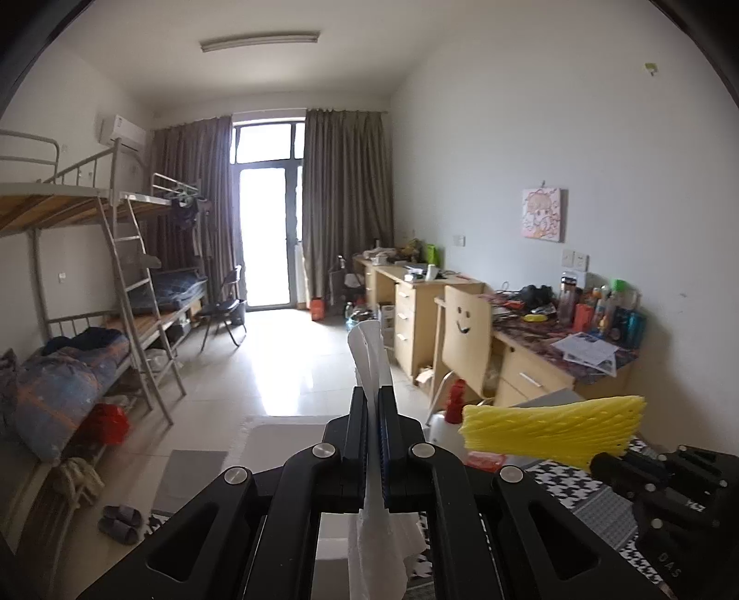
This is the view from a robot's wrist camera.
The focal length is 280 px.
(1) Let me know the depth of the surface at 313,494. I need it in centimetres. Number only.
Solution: 6.2
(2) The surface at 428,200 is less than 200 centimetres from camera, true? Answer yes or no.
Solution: No.
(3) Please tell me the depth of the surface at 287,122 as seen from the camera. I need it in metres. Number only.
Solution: 3.045
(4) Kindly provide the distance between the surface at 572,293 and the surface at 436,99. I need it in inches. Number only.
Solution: 90.8
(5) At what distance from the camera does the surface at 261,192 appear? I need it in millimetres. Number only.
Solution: 3281
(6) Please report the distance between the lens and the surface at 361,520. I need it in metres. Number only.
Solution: 0.081
